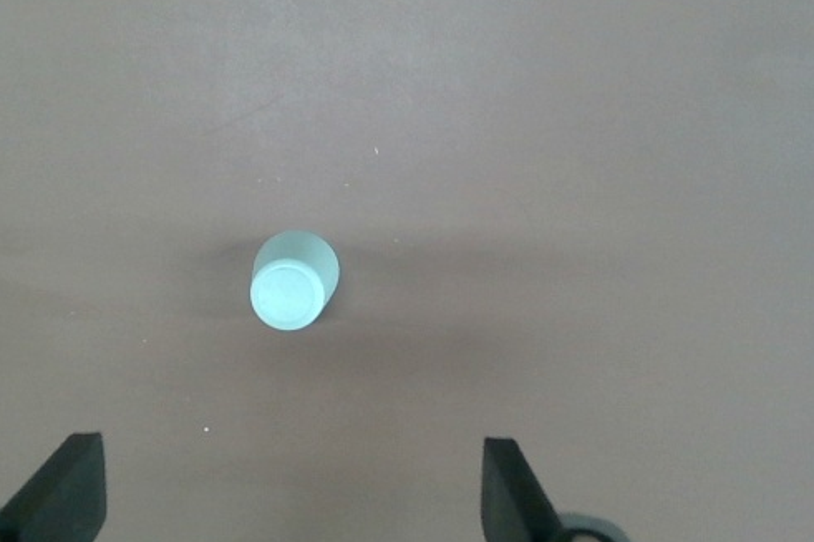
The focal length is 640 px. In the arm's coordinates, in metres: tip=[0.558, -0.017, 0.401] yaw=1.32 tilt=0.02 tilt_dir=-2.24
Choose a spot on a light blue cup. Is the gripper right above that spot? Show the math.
Light blue cup: at (295, 266)
Spot straight below the gripper: (334, 237)
Gap right in the picture ≈ -0.027 m
Gap up in the picture ≈ -0.010 m
Picture right, in the arm's axes = (cos(yaw), sin(yaw)) = (cos(1.32), sin(1.32)) = (0.248, 0.969)
Picture up, in the arm's axes = (-sin(yaw), cos(yaw)) = (-0.969, 0.248)
Move = gap right × picture right + gap up × picture up = -0.027 × (0.248, 0.969) + (-0.010) × (-0.969, 0.248) = (0.003, -0.029) m
Goal = tip + move = (0.558, -0.017) + (0.003, -0.029) = (0.561, -0.046) m
Length of the move = √(0.003² + (-0.029)²) = 0.029 m
Lined up (within 0.02 m)? 0.029 ≥ 0.02, so no
